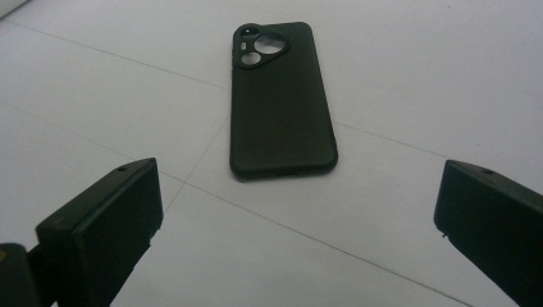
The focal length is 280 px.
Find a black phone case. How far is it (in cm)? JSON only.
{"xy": [282, 131], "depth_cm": 21.2}
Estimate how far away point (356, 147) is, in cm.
21.1
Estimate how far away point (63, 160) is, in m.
0.225
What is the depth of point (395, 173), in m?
0.198
